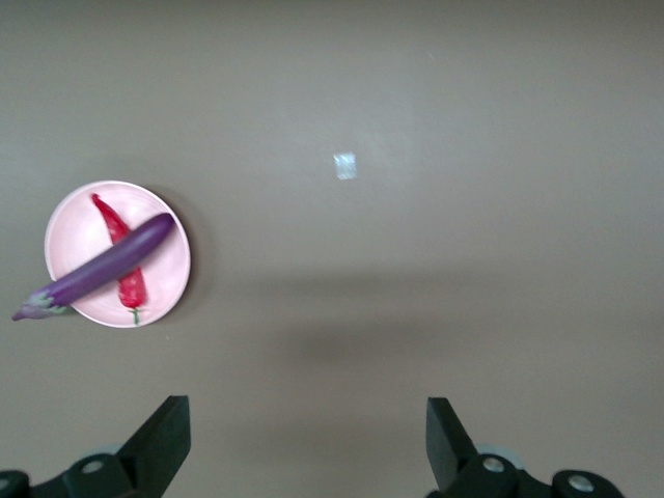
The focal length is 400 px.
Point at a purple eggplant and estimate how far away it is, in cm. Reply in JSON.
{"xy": [114, 264], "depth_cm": 51.2}
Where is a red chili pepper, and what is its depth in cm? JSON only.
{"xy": [132, 293], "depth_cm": 55.4}
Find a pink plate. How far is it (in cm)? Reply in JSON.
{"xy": [77, 233], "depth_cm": 55.6}
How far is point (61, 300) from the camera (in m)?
0.52
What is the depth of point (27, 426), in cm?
61.2
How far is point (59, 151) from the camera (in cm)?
54.9
